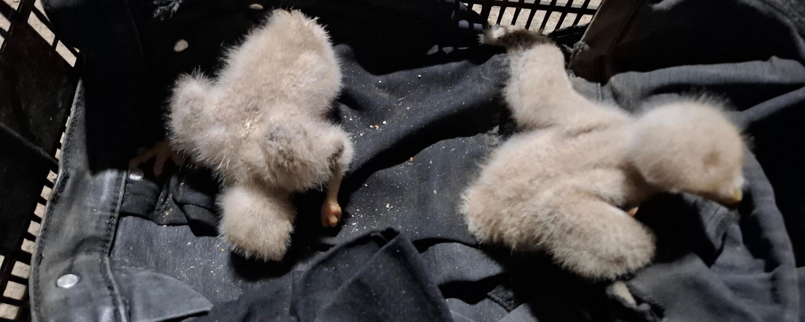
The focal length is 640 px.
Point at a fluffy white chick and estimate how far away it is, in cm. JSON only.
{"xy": [592, 166], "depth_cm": 36.9}
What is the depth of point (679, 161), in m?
0.32
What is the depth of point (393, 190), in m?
0.46
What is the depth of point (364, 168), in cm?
45.9
